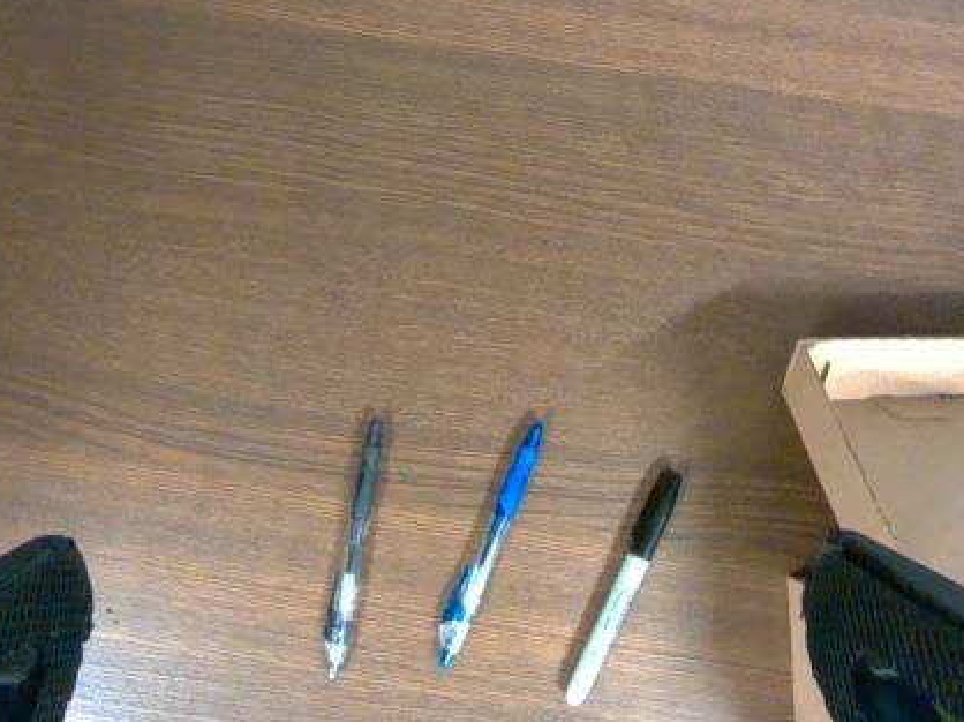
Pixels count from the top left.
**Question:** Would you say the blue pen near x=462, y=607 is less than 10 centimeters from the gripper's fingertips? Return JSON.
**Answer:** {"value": false}

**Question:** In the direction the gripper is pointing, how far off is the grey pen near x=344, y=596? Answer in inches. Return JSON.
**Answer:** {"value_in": 9.2}

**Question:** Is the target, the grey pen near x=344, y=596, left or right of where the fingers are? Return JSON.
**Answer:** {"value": "left"}

